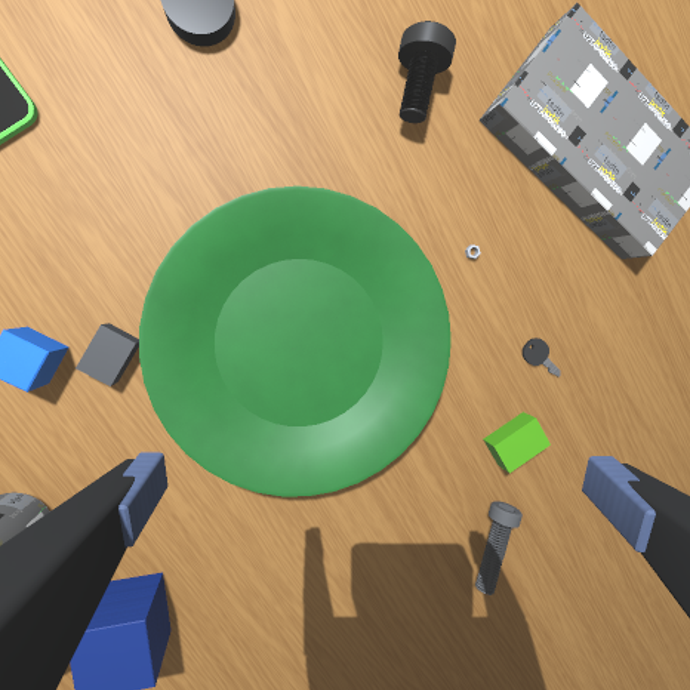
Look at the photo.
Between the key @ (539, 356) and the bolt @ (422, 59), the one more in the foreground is the bolt.
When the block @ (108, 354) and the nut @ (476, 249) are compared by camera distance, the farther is the nut.
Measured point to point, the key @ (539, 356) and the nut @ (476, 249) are 4.1 inches apart.
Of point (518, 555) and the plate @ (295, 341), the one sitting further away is point (518, 555).
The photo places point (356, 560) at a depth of 13.8 inches.
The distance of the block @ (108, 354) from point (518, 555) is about 14.8 inches.
